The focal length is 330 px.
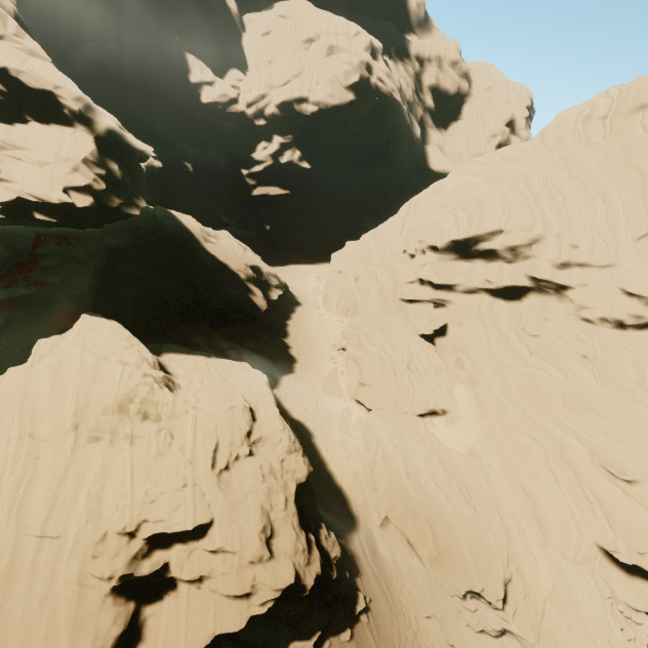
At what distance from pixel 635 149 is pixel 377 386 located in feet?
109

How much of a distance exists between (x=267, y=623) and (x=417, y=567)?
11.4 m

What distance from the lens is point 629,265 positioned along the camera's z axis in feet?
93.6

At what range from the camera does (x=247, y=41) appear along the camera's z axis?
57.8m

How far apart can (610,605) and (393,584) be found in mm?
13537

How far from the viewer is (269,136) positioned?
197ft

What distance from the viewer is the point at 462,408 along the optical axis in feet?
94.4

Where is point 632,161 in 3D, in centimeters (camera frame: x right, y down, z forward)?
(2919, -1541, 3105)

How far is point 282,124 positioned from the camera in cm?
5925

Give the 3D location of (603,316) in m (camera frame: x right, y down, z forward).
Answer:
(24.46, -0.68, 28.74)

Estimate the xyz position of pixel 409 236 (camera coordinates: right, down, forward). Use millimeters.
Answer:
(10000, -10253, 38311)

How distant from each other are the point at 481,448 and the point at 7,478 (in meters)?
28.3

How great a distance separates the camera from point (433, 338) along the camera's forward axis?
3566 centimetres

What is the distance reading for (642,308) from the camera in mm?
27203

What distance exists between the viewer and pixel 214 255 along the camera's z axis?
34.8m

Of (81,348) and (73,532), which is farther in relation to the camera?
(81,348)

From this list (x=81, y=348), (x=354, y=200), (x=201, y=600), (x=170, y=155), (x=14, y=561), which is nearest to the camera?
(x=14, y=561)

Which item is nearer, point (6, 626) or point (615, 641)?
point (6, 626)

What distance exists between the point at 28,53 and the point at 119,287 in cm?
1704

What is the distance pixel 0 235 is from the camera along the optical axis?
106 ft

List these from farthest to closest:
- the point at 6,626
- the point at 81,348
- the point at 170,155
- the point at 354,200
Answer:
the point at 354,200, the point at 170,155, the point at 81,348, the point at 6,626

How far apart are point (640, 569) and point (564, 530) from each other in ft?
16.3

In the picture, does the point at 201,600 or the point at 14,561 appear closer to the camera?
the point at 14,561
